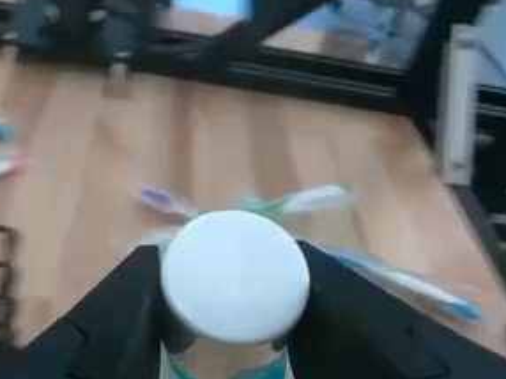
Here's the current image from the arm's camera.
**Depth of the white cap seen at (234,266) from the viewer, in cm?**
8.9cm

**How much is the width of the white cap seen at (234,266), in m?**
0.023m

